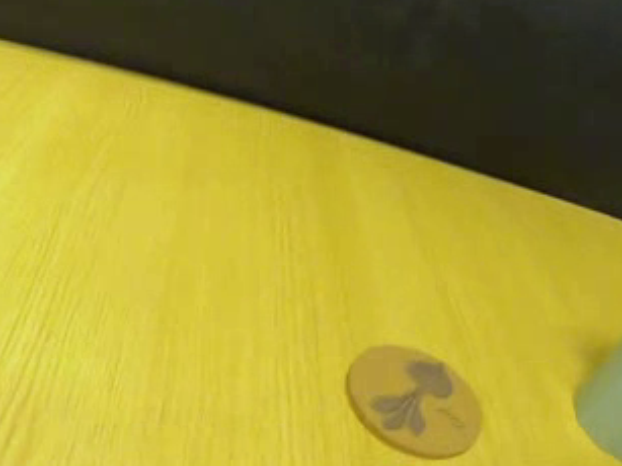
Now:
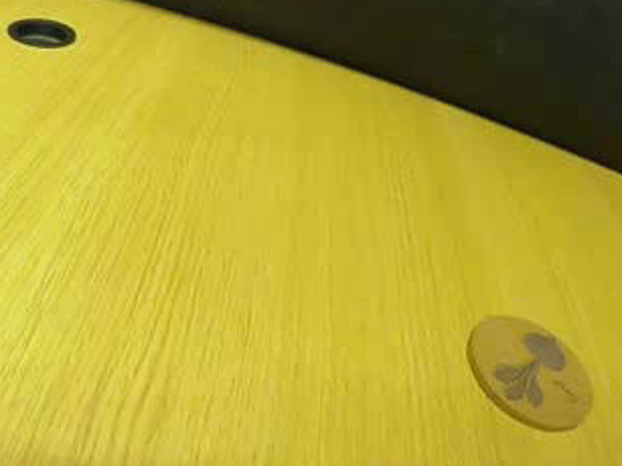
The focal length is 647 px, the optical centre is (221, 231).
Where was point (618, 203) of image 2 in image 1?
[528, 221]
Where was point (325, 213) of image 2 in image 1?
[203, 253]
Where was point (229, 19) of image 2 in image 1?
[124, 59]
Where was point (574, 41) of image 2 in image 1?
[472, 62]
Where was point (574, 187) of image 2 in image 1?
[479, 208]
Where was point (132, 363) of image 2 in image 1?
out of view
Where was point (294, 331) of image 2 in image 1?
[162, 372]
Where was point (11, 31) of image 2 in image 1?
out of view
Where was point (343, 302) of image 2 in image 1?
[214, 342]
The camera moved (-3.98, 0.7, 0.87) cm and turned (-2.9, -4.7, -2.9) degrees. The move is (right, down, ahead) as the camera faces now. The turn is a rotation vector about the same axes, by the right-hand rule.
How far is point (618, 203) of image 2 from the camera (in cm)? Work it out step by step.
In image 1: (528, 221)
Lens distortion: too large to triangulate
Depth ≈ 53.8 cm
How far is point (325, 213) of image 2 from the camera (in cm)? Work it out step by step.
In image 1: (203, 253)
Lens distortion: small
Corrected for the turn = (203, 253) rotated by (2.9, 4.7, 2.9) degrees = (256, 221)
Parallax in x = 256 - 325 = -69 px
Pixels from centre = 256 - 221 = 35 px
Depth = (focal length × move right - pixels from centre × move ahead) / parallax = (647 × (-3.98) - 35 × 0.87) / (-69) = (-2575.06 - 30.45) / (-69) = -2605.51 / (-69) = 37.8 cm
